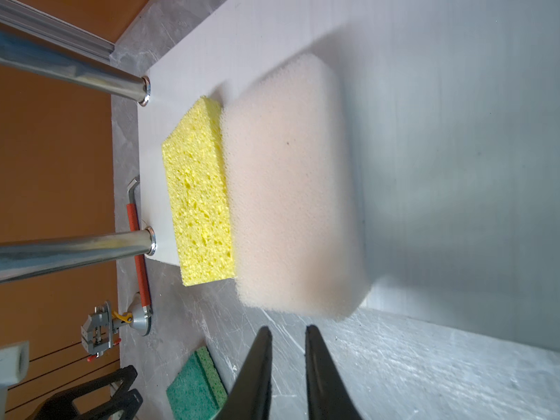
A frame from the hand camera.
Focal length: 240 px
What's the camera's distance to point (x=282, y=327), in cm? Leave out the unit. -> 24.2
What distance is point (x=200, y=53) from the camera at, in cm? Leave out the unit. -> 20.5
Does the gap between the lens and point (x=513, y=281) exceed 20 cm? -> no
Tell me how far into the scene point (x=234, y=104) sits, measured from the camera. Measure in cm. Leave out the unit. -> 14.2
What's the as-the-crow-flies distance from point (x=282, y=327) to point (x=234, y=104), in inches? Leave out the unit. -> 7.9
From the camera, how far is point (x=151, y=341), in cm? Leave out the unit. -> 44.3
